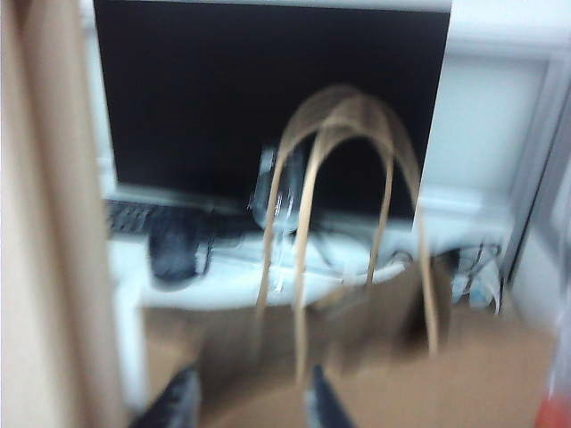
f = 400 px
Measured from the camera, the closer of the spot at pixel x=363, y=190 and the spot at pixel x=20, y=163 is the spot at pixel x=20, y=163.
Relative to the camera, the spot at pixel x=540, y=165 sits at a depth of 71.4 centimetres.
The distance separating the spot at pixel x=363, y=190 and the spot at pixel x=362, y=69 is roughly 18.9 centimetres.
By my estimate, the spot at pixel x=362, y=69 is 59.3 centimetres from the camera.
Looking through the camera, the spot at pixel x=167, y=53 is about 63.6 centimetres away.
The direct distance between the spot at pixel x=167, y=53 and the spot at pixel x=328, y=81 works out to 25.7 centimetres.
In camera coordinates, the spot at pixel x=234, y=298 has a depth of 61.8 centimetres.
